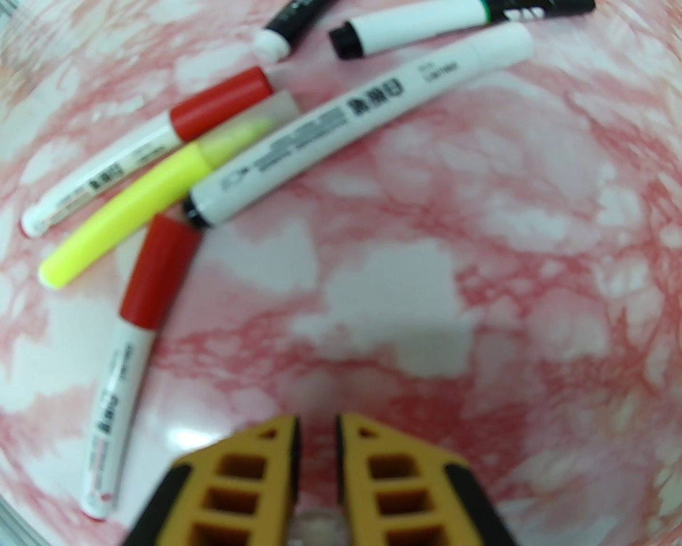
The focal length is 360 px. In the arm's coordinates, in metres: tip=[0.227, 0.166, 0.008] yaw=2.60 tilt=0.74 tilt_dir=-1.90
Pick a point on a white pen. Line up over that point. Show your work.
White pen: pixel (346, 123)
Going straight down, the gripper lands at: (334, 425)
Error right in the image ~ 0.008 m
Error up in the image ~ 0.090 m
Image right, in the arm's axes = (cos(yaw), sin(yaw)) = (cos(2.60), sin(2.60)) = (-0.857, 0.516)
Image up, in the arm's axes = (-sin(yaw), cos(yaw)) = (-0.516, -0.857)
Move = error right * image right + error up * image up = 0.008 * (-0.857, 0.516) + 0.090 * (-0.516, -0.857) = (-0.053, -0.073) m
Target = tip + move = (0.227, 0.166) + (-0.053, -0.073) = (0.174, 0.093) m
Distance to move = sqrt((-0.053)**2 + (-0.073)**2) = 0.090 m
Lined up to begin with (within 0.02 m)? 0.090 >= 0.02, so no
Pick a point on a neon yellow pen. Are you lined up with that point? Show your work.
Neon yellow pen: pixel (144, 214)
Going straight down, the gripper lands at: (334, 425)
Error right in the image ~ -0.066 m
Error up in the image ~ 0.070 m
Image right, in the arm's axes = (cos(yaw), sin(yaw)) = (cos(2.60), sin(2.60)) = (-0.857, 0.516)
Image up, in the arm's axes = (-sin(yaw), cos(yaw)) = (-0.516, -0.857)
Move = error right * image right + error up * image up = -0.066 * (-0.857, 0.516) + 0.070 * (-0.516, -0.857) = (0.020, -0.094) m
Target = tip + move = (0.227, 0.166) + (0.020, -0.094) = (0.247, 0.072) m
Distance to move = sqrt(0.020**2 + (-0.094)**2) = 0.096 m
Lined up (within 0.02 m)? 0.096 >= 0.02, so no
